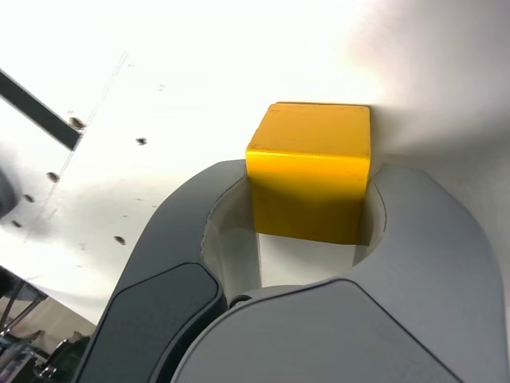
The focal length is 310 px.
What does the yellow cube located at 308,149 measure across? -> 3.9 cm
